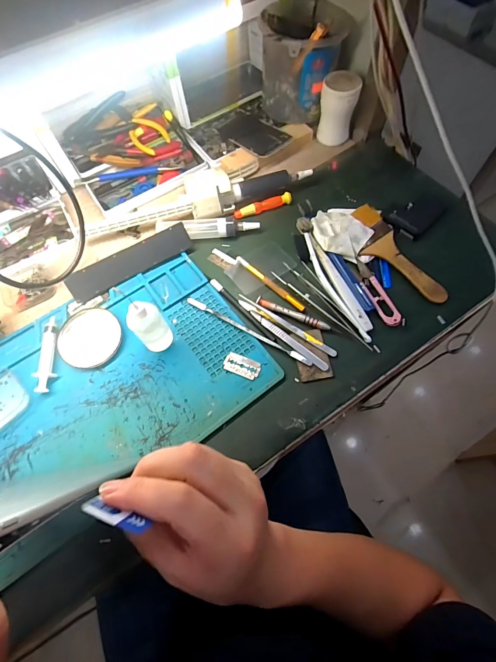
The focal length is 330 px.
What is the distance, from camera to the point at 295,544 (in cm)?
26.6

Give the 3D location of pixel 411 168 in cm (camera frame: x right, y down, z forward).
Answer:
(25.5, -25.3, 51.6)

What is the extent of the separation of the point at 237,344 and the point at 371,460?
896 mm

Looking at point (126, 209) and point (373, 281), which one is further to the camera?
point (126, 209)

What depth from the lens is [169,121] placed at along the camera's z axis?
545mm

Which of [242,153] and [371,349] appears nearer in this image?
[371,349]

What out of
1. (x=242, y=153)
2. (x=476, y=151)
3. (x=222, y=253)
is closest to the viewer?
(x=222, y=253)

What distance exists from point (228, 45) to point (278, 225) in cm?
40.2

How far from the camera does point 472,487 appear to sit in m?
0.942

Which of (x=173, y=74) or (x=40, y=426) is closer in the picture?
(x=40, y=426)

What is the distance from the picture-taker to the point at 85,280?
41.9 centimetres

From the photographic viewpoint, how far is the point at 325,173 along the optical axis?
19.92 inches

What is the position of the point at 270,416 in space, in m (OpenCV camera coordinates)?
(0.024, 0.093, 0.360)

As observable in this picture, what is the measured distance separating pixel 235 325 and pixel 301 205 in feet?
0.662

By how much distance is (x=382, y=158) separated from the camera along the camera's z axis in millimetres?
522

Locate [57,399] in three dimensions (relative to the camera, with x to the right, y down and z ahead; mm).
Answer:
(-217, 78, 376)

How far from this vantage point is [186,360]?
1.279ft

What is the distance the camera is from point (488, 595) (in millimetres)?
1005

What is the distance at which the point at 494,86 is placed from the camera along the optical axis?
2.821 ft

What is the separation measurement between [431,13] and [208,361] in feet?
3.784

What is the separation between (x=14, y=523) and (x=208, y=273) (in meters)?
0.337

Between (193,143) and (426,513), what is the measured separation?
1255mm

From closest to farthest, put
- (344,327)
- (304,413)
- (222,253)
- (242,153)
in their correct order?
(304,413), (344,327), (222,253), (242,153)
